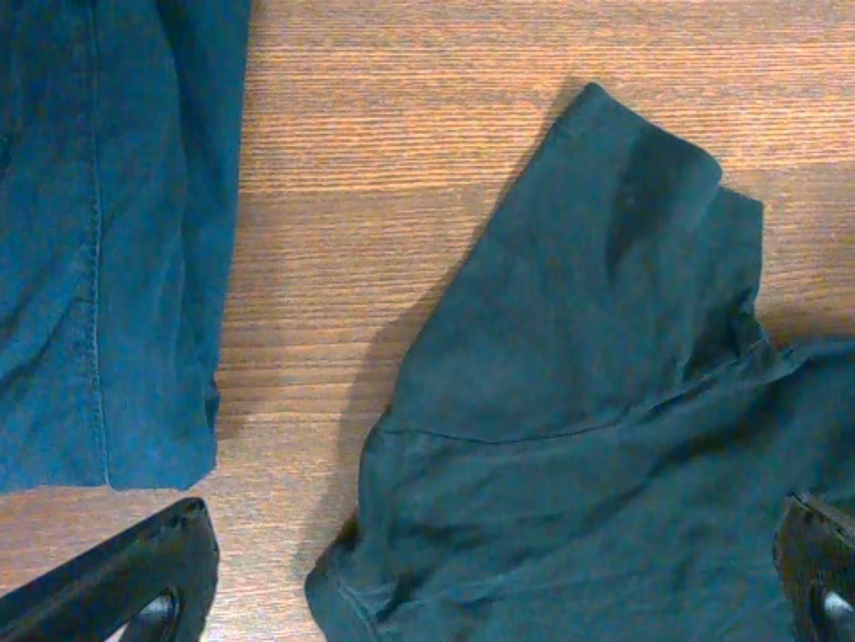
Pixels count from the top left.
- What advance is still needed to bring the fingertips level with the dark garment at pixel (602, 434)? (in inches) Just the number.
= 5.8
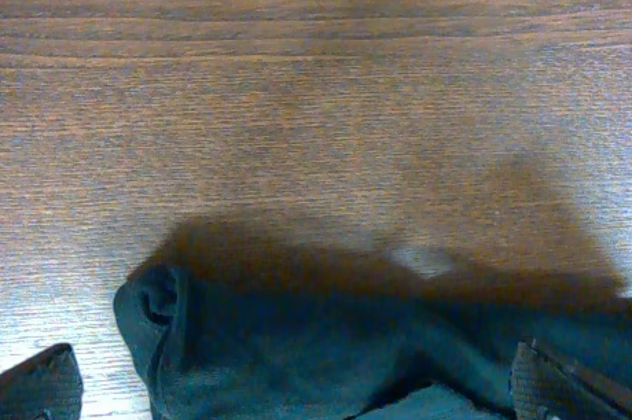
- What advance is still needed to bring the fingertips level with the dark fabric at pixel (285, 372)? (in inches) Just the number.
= 2.3
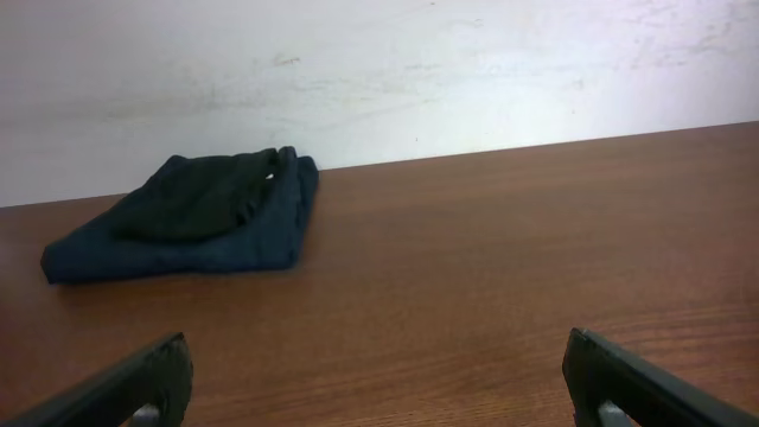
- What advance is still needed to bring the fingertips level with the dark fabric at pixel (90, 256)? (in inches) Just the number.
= 10.2
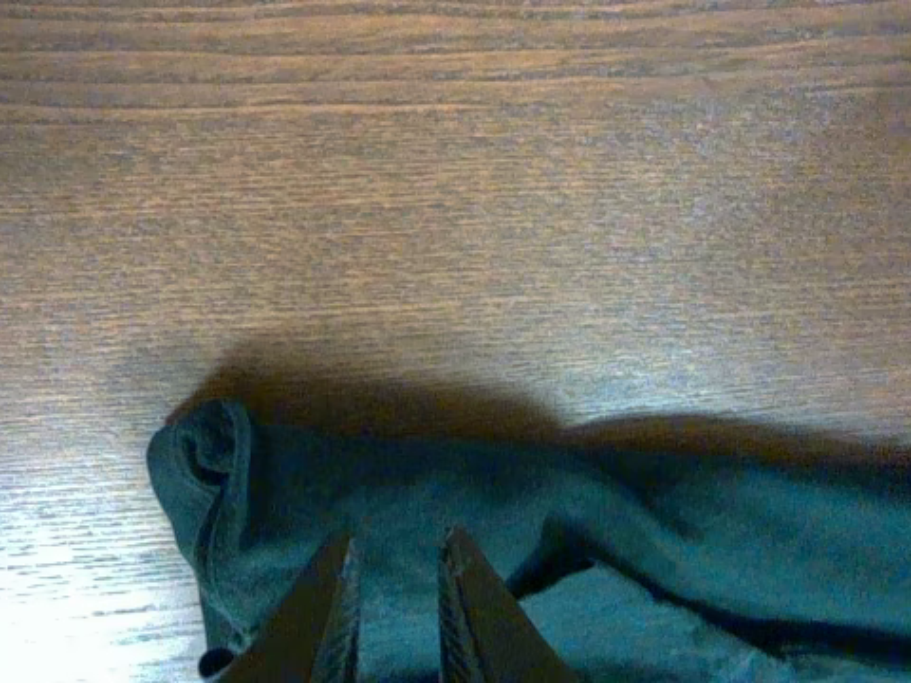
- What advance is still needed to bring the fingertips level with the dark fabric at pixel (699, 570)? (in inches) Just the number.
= 2.6
